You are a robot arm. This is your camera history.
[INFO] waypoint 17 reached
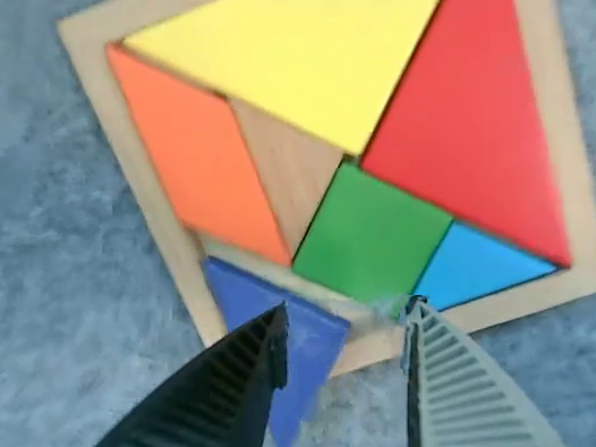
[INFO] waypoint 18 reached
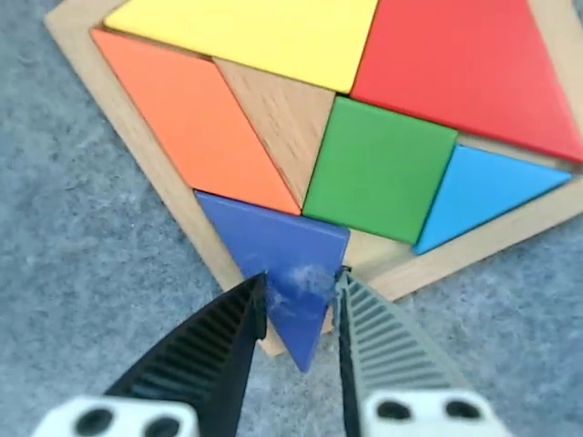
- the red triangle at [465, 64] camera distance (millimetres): 107
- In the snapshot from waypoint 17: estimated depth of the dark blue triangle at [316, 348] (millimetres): 152
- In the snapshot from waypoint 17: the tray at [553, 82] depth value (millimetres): 133
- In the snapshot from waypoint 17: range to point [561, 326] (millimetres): 161
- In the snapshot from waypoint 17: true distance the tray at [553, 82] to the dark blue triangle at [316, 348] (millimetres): 98
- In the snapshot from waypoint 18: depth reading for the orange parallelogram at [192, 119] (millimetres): 115
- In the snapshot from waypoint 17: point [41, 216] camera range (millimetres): 158
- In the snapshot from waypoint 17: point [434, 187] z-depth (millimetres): 140
